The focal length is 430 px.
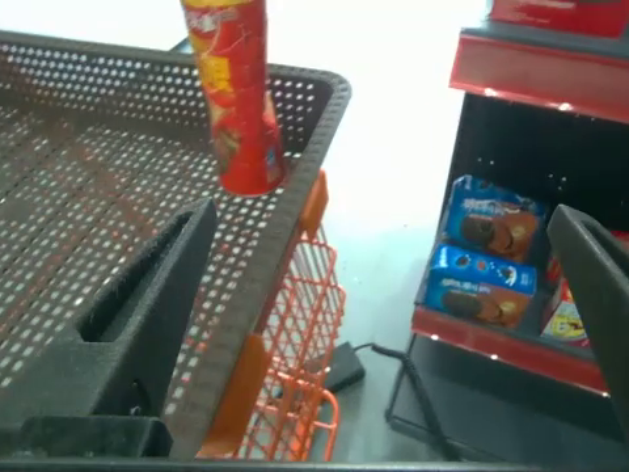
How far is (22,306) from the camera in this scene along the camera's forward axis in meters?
0.347

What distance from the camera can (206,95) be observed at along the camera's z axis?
0.335m

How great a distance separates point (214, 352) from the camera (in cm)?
22.1

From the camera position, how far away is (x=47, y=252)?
0.378m

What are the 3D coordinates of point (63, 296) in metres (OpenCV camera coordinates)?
(-0.198, 0.049, 0.353)

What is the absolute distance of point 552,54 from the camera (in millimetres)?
304

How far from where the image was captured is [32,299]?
13.83 inches

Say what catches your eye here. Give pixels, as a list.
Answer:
- chips can (233,97)

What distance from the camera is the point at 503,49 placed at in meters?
0.315

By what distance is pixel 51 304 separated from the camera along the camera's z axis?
13.71 inches
